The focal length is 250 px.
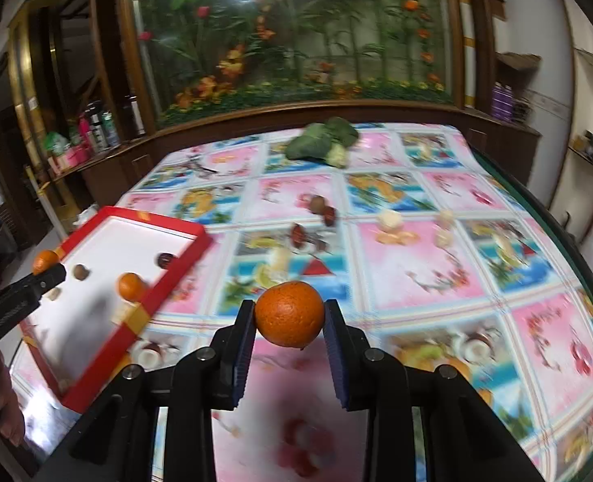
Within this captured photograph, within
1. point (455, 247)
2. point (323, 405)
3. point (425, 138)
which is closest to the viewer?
point (323, 405)

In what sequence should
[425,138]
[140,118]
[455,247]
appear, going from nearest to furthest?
[455,247] < [425,138] < [140,118]

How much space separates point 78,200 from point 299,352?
2139 millimetres

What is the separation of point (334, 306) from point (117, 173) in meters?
1.543

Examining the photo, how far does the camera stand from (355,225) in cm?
28.7

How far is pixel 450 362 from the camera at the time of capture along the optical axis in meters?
0.148

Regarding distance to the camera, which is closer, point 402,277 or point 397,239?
point 402,277

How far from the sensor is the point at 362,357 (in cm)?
7.5

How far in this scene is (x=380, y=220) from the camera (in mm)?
272

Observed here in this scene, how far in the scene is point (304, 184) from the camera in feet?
1.243

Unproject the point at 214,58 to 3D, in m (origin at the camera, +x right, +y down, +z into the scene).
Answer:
(-0.400, -0.922, 0.968)

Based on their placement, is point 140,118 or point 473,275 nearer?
point 473,275

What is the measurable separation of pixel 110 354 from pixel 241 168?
39.3 centimetres

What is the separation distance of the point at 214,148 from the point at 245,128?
71.5 cm

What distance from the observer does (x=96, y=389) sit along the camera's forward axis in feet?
0.446

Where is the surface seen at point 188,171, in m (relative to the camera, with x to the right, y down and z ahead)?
(-0.234, -0.152, 0.493)

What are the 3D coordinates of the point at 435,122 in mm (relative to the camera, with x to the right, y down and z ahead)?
(720, -612, 1043)

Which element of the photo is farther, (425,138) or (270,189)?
(425,138)

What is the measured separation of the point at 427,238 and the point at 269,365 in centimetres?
21.0

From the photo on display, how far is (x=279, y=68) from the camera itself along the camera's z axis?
1036mm

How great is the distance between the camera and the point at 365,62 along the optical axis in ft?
3.265

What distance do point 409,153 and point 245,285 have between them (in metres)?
0.407

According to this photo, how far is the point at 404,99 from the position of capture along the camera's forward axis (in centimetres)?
103.9
